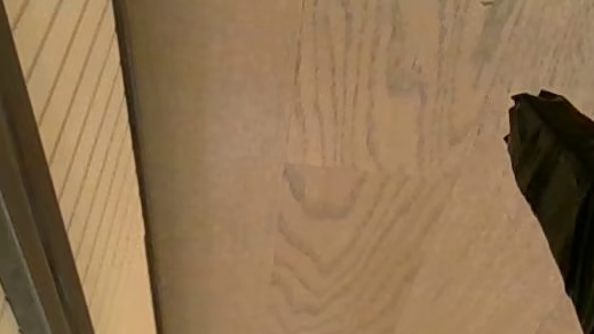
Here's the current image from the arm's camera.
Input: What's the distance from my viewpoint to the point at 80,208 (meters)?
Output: approximately 0.306 m
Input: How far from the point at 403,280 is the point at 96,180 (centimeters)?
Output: approximately 42.2 cm
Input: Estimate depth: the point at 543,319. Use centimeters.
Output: approximately 73.4 cm
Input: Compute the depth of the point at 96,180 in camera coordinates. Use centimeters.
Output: approximately 32.8 cm
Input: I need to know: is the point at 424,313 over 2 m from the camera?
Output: no
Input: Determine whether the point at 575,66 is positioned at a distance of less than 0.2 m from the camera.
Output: no
